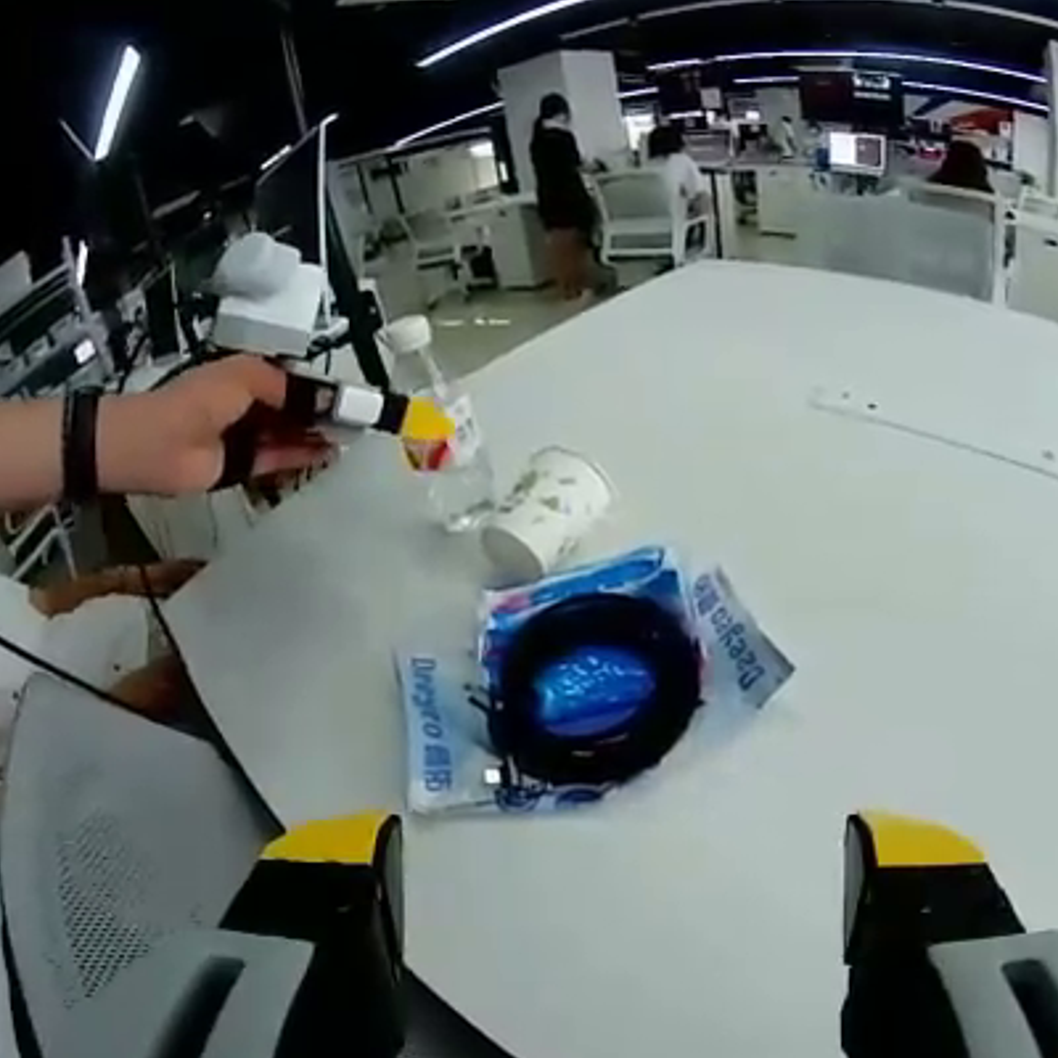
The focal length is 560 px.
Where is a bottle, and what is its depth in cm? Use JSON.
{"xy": [456, 469], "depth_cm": 41.0}
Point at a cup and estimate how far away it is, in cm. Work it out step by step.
Location: (562, 495)
Endpoints: (498, 569), (588, 462)
Size in pixels = sqrt((588 - 498)^2 + (569 - 462)^2) = 140 px
Real size: about 9.6 cm
Depth = focal length * real size / size in pixels = 560 * 9.6 / 140 = 38.4 cm
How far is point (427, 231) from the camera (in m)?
3.77
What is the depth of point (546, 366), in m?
0.69
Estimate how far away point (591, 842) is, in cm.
24.5
